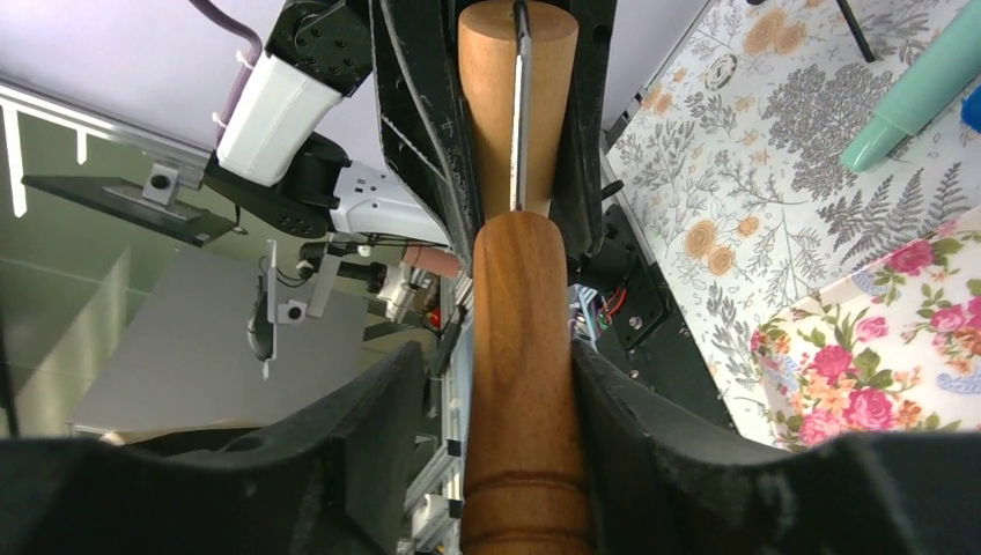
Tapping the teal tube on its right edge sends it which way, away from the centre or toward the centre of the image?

toward the centre

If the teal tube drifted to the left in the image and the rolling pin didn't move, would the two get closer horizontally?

yes

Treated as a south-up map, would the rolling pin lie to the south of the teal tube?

no

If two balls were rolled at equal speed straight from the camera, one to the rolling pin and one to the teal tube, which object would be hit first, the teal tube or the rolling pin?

the rolling pin

